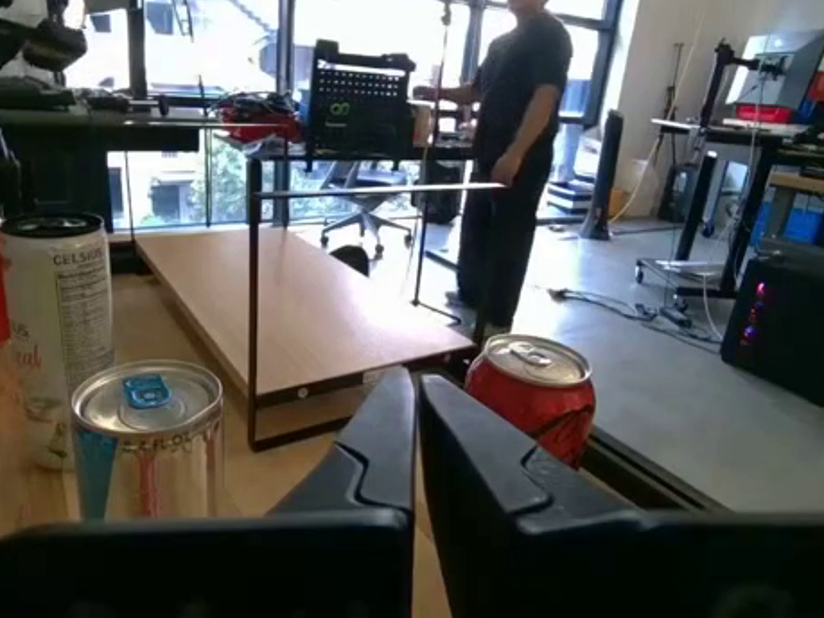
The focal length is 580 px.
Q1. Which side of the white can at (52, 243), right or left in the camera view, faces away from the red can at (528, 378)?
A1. left

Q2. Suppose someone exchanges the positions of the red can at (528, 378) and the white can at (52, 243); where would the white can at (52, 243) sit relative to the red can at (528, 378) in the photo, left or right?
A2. right

